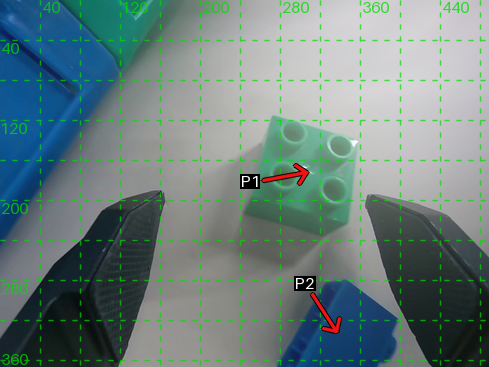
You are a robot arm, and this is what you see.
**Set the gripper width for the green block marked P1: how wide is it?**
The true width of the green block marked P1 is 32 mm.

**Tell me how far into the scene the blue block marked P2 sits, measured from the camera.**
From the look of it, the blue block marked P2 is 91 mm from the camera.

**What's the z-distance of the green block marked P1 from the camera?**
Measured from the camera, the green block marked P1 is 103 mm away.

